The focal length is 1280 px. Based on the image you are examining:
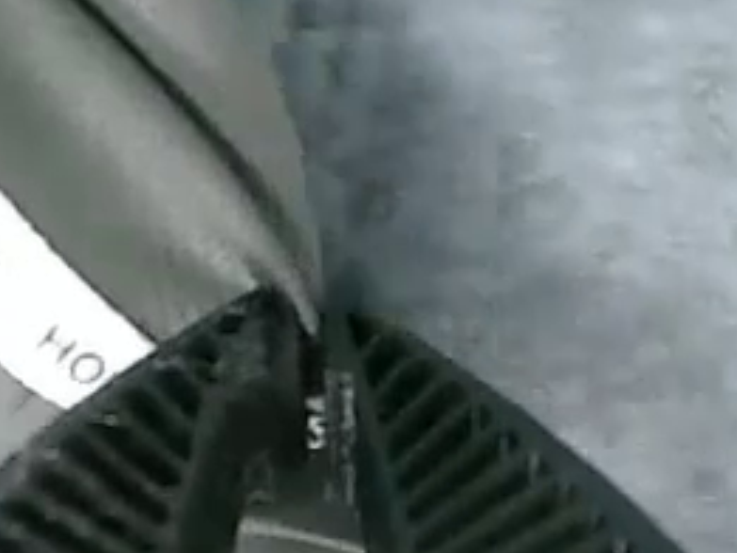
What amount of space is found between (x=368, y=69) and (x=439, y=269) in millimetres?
32

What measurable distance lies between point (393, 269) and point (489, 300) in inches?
0.58

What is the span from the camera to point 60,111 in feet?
0.486

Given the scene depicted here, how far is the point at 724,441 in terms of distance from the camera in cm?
19.5

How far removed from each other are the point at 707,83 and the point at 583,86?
0.016m

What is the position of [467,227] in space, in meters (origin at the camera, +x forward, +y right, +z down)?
(0.178, 0.014, -0.007)

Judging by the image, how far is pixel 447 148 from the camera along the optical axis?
0.562 feet

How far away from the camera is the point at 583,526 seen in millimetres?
103

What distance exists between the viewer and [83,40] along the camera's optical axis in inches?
5.72

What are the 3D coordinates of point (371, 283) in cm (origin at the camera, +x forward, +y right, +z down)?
(18.4, 0.0, 0.1)

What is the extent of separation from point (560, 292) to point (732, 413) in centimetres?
3.4

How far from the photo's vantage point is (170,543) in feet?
0.330

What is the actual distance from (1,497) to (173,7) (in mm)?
61

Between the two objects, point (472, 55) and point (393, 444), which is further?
point (472, 55)

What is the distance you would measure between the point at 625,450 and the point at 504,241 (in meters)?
0.041

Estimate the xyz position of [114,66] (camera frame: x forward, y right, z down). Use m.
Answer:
(0.145, -0.029, -0.024)

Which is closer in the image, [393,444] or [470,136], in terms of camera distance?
[393,444]

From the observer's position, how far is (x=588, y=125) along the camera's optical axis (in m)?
0.168

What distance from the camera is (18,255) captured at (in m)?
0.153

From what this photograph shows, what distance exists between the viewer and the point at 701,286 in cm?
18.0
